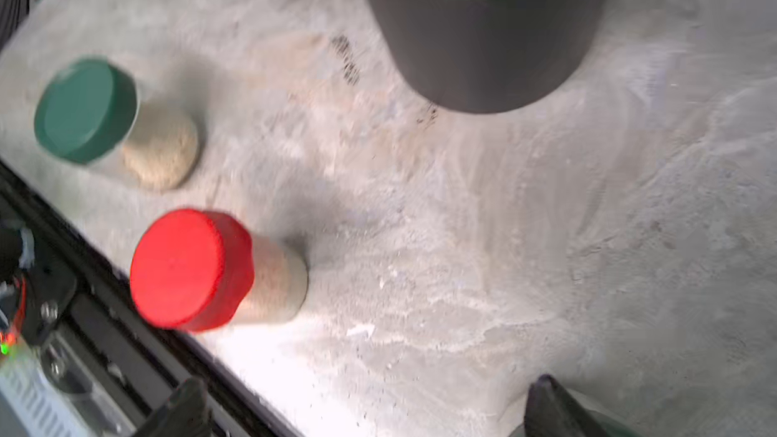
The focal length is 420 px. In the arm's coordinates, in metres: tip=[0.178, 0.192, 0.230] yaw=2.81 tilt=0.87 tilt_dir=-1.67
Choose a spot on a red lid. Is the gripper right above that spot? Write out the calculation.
Red lid: at (191, 264)
Where the gripper would land: (443, 357)
Offset right in the picture: about -0.135 m
Offset up in the picture: about 0.050 m
Picture right, in the arm's axes = (cos(yaw), sin(yaw)) = (cos(2.81), sin(2.81)) = (-0.946, 0.326)
Picture up, in the arm's axes = (-sin(yaw), cos(yaw)) = (-0.326, -0.946)
Move = offset right * picture right + offset up * picture up = -0.135 * (-0.946, 0.326) + 0.050 * (-0.326, -0.946) = (0.111, -0.091) m
Goal = tip + move = (0.178, 0.192) + (0.111, -0.091) = (0.289, 0.101) m
Distance to move = sqrt(0.111^2 + (-0.091)^2) = 0.144 m
Lined up (within 0.02 m)? 0.144 >= 0.02, so no
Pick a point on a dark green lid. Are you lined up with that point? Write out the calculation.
Dark green lid: at (86, 108)
Where the gripper would land: (443, 357)
Offset right in the picture: about -0.252 m
Offset up in the picture: about 0.165 m
Picture right, in the arm's axes = (cos(yaw), sin(yaw)) = (cos(2.81), sin(2.81)) = (-0.946, 0.326)
Picture up, in the arm's axes = (-sin(yaw), cos(yaw)) = (-0.326, -0.946)
Move = offset right * picture right + offset up * picture up = -0.252 * (-0.946, 0.326) + 0.165 * (-0.326, -0.946) = (0.185, -0.238) m
Goal = tip + move = (0.178, 0.192) + (0.185, -0.238) = (0.363, -0.046) m
Distance to move = sqrt(0.185^2 + (-0.238)^2) = 0.301 m
Lined up (within 0.02 m)? 0.301 >= 0.02, so no
